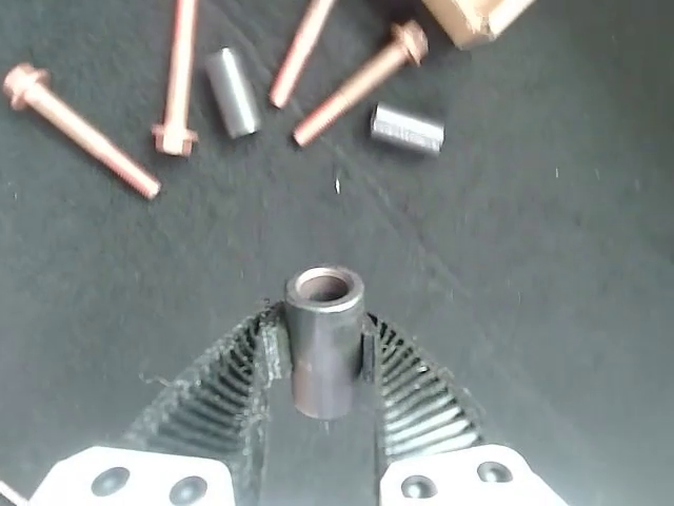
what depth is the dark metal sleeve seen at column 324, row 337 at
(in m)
The camera is 0.114 m from the dark metal sleeve seen at column 324, row 337.
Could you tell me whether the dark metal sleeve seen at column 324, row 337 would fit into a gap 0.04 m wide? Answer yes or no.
Yes.
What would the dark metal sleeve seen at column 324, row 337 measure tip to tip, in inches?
It comes to about 1.6 in.
